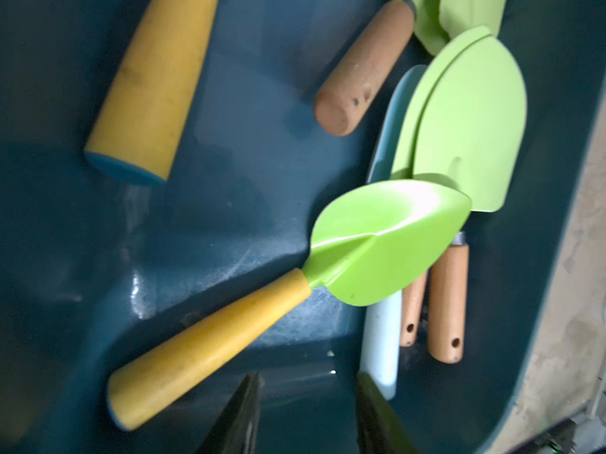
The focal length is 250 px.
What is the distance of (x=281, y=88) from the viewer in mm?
132

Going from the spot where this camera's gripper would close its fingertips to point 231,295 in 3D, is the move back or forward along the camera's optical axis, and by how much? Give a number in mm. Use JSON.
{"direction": "forward", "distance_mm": 53}

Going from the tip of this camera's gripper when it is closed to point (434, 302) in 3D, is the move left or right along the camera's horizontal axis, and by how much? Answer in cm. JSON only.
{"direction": "right", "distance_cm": 9.0}

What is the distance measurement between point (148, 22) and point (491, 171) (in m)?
0.195

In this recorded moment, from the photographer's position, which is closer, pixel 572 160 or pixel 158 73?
pixel 158 73

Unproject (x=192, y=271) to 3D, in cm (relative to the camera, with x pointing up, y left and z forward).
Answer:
(-2.2, 5.8, 13.7)

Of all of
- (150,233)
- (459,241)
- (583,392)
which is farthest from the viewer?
(583,392)

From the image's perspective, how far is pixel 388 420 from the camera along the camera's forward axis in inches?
2.71

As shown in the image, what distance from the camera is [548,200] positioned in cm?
15.0

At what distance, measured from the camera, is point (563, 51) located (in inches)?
5.77

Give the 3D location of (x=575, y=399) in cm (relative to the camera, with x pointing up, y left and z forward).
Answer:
(-26.7, -45.3, 41.3)

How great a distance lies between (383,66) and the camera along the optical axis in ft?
0.389

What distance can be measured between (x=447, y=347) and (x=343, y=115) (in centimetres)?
16.2

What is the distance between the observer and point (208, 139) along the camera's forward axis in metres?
0.125

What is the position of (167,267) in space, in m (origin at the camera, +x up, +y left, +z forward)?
(-0.019, 0.069, 0.132)

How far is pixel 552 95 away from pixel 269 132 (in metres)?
0.177

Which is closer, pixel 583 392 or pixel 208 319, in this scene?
pixel 208 319

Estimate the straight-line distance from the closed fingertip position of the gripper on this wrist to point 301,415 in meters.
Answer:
0.081

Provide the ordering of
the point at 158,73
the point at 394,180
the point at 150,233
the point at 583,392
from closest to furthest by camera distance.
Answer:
the point at 158,73 → the point at 150,233 → the point at 394,180 → the point at 583,392

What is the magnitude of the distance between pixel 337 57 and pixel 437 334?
0.181m

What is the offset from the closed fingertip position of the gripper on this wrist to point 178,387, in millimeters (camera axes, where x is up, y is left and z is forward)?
(-23, 62, 28)

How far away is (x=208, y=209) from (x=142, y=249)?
35 millimetres

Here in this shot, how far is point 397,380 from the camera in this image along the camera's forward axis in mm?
189

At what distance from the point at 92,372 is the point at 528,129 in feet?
0.895

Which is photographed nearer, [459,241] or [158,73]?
[158,73]

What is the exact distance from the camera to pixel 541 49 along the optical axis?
0.510 feet

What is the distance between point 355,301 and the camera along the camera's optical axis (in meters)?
0.166
